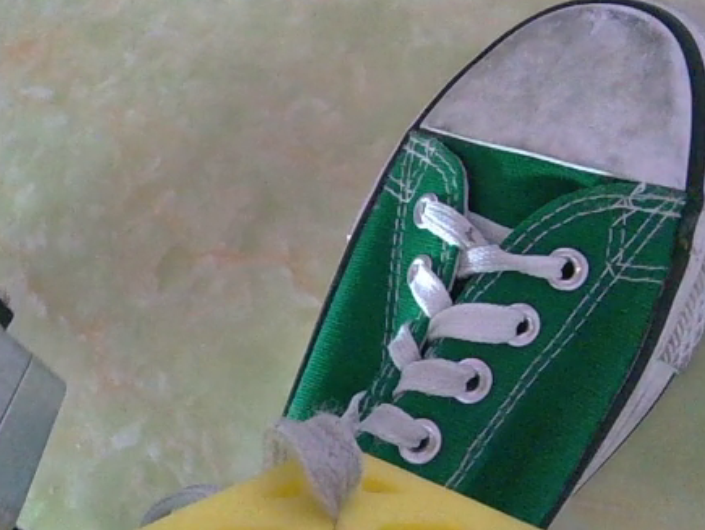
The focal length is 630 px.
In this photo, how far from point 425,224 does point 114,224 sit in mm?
160

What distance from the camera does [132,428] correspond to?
230 mm

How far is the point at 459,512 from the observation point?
0.243 feet

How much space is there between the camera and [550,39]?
16.4cm

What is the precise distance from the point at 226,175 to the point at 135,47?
0.10 metres

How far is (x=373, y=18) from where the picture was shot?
240mm

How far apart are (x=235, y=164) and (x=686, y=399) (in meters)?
0.17

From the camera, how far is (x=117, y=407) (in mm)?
236

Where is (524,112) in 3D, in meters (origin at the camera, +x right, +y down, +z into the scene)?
(0.043, -0.038, 0.160)

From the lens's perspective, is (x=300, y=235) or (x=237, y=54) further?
(x=237, y=54)

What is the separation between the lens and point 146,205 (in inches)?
10.33

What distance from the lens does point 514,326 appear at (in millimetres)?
140

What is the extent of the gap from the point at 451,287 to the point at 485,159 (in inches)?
1.36

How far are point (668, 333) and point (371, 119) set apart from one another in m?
0.12

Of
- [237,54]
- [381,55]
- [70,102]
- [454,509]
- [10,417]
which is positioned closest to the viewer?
[454,509]

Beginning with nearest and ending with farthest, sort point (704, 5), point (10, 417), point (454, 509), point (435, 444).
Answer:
point (454, 509), point (10, 417), point (435, 444), point (704, 5)

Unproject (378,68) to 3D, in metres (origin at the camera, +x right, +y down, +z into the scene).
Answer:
(0.009, -0.073, 0.232)

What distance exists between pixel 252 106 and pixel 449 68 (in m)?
0.08

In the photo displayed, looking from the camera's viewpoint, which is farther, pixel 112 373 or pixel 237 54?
pixel 237 54

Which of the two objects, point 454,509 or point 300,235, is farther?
point 300,235

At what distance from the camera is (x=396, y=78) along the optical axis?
22.7 cm

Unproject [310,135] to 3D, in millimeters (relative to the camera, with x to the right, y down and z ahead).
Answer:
(-16, -49, 236)

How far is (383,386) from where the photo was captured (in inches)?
5.69
